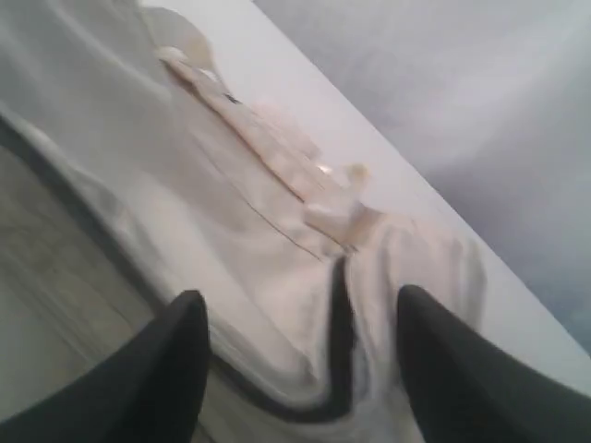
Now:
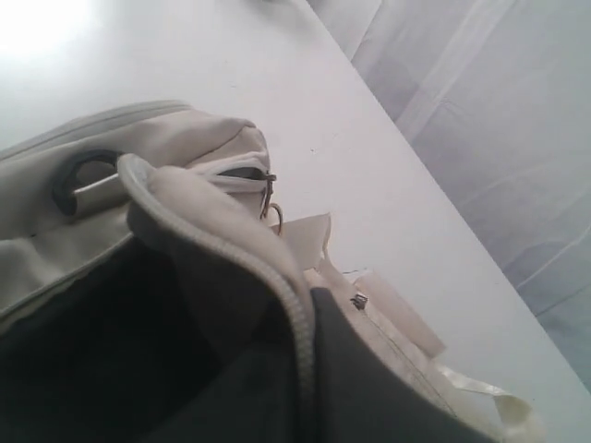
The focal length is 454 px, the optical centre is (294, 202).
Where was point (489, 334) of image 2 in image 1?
[332, 141]
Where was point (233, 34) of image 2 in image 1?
out of view
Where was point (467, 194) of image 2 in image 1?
[319, 42]
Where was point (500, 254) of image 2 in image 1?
[351, 89]
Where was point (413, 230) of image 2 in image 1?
[263, 69]
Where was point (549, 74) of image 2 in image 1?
out of view
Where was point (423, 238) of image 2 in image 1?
[273, 75]
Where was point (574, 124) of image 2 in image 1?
out of view
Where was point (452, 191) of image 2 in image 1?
[307, 42]
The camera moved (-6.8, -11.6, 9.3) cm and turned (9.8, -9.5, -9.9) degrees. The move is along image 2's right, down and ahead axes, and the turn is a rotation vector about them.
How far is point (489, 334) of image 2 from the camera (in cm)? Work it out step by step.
Match in image 1: (332, 141)
Lens distortion: small
With the camera's turn undone = (332, 141) rotated by (-9.8, 9.5, 9.9) degrees = (412, 232)
Parallax in y = 232 − 334 = -102 px
Pixels from centre = 232 − 202 = 30 px
Depth = (focal length × move down − pixels from centre × move ahead) ÷ parallax = (454 × (-11.6) − 30 × 9.3) ÷ (-102) = (-5266.4 − 279) ÷ (-102) = -5545.4 ÷ (-102) = 54.4 cm
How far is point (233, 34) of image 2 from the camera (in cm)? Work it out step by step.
Match in image 1: out of view, so can't triangulate
Depth ≈ 79.0 cm
